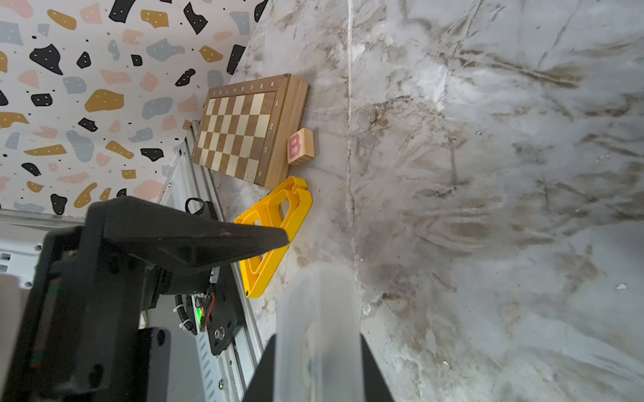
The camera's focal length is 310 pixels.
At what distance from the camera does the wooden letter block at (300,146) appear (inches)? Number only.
12.7

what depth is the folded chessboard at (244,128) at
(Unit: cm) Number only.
39.0

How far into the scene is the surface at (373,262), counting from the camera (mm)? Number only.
254

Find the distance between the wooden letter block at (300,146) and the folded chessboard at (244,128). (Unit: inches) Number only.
4.2

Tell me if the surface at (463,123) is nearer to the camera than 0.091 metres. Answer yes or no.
No

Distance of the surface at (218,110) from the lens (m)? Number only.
0.459

